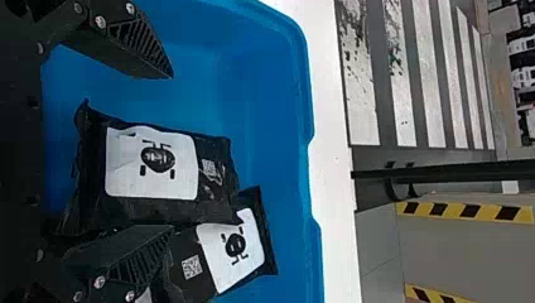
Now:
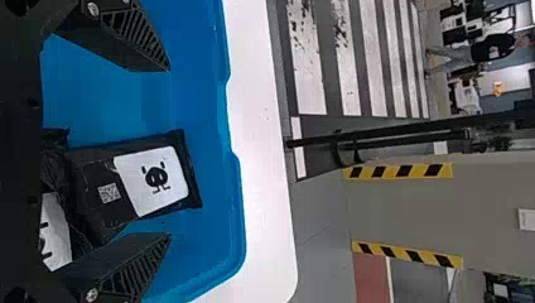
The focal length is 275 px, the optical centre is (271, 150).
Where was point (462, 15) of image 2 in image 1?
[533, 37]
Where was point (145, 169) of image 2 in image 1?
[225, 237]
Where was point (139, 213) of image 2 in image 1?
[219, 290]
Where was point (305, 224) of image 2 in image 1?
hidden
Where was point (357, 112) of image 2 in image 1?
[412, 143]
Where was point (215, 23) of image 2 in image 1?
[300, 81]
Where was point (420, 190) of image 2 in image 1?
[490, 234]
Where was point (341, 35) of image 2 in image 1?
[396, 63]
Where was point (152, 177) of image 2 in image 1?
[231, 245]
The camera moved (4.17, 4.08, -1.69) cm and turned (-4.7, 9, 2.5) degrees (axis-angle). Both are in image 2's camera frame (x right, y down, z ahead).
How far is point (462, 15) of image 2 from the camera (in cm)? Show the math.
In image 1: (533, 37)
Lens distortion: small
Corrected for the turn = (533, 37) rotated by (4.7, -9, -2.5) degrees = (463, 16)
Disparity in x = 463 - 462 = 1 px, too small to triangulate
Depth ≈ 567.6 cm
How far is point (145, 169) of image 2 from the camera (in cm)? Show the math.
In image 1: (225, 237)
Lens distortion: small
Corrected for the turn = (225, 237) rotated by (4.7, -9, -2.5) degrees = (184, 218)
Disparity in y = 218 - 169 = 49 px
Pixels from centre = 218 - 150 = 68 px
Depth = (focal length * move down - pixels from centre * move ahead) / disparity = (275 * 4.08 - 68 * (-1.69)) / 49 = (1122 - (-114.92)) / 49 = 1236.92 / 49 = 25.2 cm
